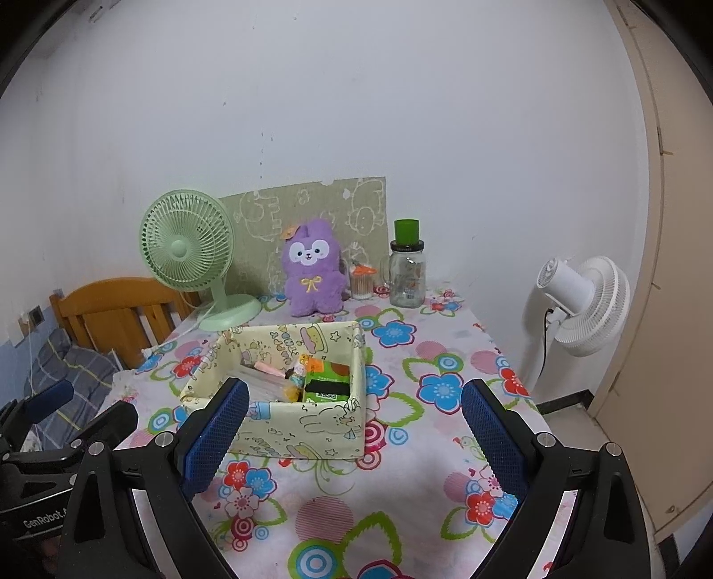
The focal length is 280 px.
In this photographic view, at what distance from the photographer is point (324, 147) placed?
0.567m

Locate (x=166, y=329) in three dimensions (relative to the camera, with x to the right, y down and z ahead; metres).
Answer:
(-0.611, 0.078, 0.738)

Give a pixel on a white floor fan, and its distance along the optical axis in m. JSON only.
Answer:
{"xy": [579, 307], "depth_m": 0.530}

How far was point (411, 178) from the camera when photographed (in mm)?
601

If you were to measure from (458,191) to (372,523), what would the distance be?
686 mm

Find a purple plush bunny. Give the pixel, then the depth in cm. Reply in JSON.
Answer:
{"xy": [313, 268], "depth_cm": 57.8}

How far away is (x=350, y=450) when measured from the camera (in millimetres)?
257

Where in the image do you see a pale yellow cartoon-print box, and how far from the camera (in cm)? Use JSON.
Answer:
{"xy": [290, 428], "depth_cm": 23.9}

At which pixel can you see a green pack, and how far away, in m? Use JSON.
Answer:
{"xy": [328, 381], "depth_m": 0.303}

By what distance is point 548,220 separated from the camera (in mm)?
627

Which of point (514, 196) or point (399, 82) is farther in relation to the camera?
point (514, 196)

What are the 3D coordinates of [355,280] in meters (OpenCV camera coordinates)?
(0.002, -0.056, 0.629)

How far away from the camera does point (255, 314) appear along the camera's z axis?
62.1cm

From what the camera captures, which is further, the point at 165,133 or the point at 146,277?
the point at 146,277

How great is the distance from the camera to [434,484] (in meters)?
0.232

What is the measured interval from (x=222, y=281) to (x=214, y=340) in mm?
156

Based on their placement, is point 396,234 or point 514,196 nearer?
point 396,234

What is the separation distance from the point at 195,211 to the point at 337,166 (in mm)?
338

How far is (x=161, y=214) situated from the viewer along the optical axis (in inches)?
16.13

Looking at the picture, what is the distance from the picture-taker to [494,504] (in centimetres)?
19.4

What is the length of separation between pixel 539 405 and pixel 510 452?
4.296ft
